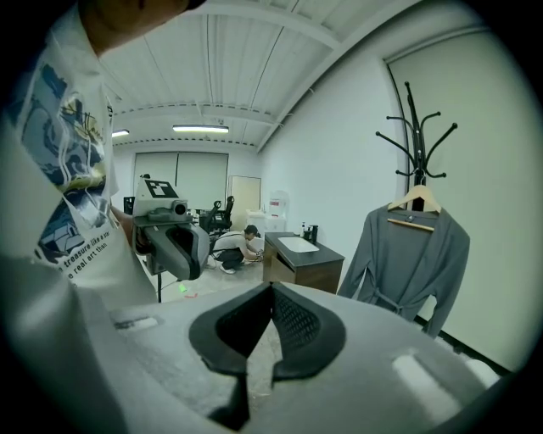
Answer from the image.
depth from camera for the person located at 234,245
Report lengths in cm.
170.5 cm
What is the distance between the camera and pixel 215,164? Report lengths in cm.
407.0 cm
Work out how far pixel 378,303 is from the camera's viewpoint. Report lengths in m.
0.408 m
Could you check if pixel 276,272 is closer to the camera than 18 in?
no
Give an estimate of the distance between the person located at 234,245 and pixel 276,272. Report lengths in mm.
829 mm
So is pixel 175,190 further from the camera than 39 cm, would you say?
no
